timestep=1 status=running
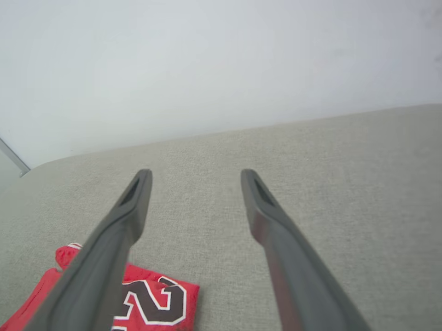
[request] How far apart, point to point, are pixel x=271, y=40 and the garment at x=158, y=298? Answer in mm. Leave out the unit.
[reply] 534
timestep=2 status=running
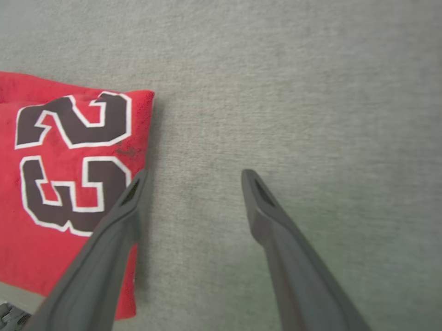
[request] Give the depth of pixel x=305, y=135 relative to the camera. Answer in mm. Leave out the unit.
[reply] 128
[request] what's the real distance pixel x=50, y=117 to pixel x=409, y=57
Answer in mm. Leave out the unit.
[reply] 208
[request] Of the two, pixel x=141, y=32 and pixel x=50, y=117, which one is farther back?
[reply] pixel x=141, y=32
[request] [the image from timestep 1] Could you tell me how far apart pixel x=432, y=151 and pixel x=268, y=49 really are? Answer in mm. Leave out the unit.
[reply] 361
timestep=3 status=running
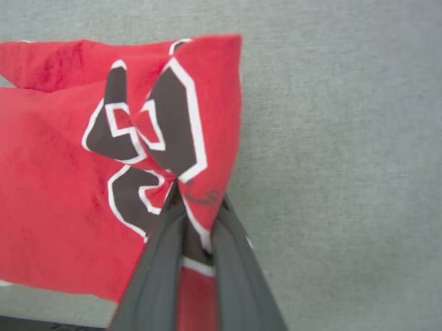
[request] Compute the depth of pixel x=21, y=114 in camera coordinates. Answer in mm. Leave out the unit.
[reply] 132
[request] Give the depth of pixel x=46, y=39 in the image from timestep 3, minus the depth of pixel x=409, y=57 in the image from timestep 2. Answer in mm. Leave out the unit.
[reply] 36
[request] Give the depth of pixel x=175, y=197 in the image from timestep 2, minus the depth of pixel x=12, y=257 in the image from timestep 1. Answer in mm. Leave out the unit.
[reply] -192
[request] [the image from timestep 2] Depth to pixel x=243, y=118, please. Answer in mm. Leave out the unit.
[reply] 136
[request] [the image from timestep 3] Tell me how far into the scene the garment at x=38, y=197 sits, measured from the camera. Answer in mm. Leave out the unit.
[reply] 133
